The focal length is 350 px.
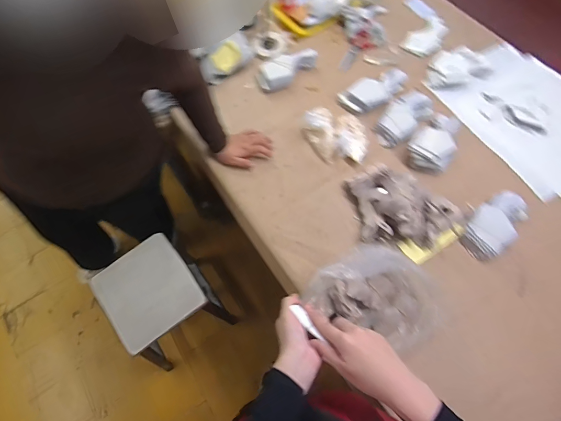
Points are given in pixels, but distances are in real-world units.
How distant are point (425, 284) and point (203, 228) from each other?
3.283ft

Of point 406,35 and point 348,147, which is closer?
point 348,147

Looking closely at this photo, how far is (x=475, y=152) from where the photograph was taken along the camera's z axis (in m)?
0.933

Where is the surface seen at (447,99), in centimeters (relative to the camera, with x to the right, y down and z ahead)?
(45.5, -30.5, 100.3)

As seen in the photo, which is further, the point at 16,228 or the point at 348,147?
the point at 16,228

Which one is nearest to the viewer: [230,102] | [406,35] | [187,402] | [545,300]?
[545,300]

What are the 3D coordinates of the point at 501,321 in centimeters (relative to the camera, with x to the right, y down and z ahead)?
(46.9, 23.7, 79.0)

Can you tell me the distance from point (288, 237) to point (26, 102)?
0.605 m

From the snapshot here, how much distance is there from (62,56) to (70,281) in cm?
113.6

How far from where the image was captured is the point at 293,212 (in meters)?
0.868

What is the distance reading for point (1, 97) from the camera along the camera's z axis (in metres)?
0.570

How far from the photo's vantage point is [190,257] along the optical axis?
1.490m

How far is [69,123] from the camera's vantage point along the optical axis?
0.687 meters

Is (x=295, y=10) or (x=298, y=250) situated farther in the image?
(x=295, y=10)

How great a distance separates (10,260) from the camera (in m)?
1.485

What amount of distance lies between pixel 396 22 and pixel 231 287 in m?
1.131

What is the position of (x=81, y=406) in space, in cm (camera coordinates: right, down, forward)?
(-75.6, 74.3, 125.6)

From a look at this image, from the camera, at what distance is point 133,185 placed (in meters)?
0.834

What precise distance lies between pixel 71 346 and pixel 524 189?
1.612m

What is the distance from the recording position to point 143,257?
100.9 cm

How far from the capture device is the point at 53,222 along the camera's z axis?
3.624ft

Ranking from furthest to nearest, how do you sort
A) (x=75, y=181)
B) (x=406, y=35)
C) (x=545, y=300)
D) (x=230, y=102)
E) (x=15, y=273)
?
(x=15, y=273) → (x=406, y=35) → (x=230, y=102) → (x=545, y=300) → (x=75, y=181)

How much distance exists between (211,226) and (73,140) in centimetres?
85.3
